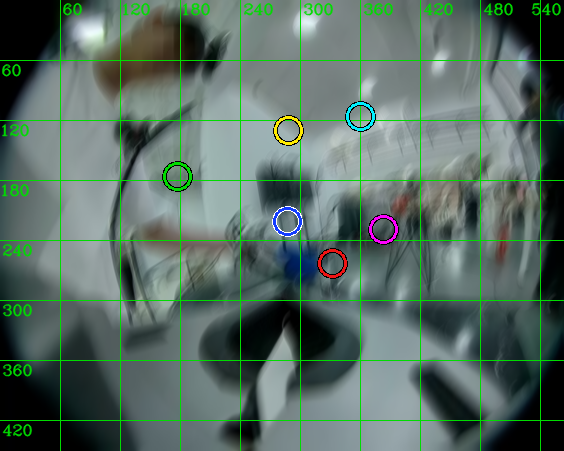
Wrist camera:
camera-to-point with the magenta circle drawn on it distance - 2.22 m
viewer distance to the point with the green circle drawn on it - 3.20 m
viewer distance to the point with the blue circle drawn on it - 2.51 m
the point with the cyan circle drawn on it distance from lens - 4.34 m
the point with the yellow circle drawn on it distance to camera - 2.79 m
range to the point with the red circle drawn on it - 0.37 m
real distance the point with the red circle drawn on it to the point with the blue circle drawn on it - 2.15 m
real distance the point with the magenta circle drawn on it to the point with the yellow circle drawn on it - 3.03 m
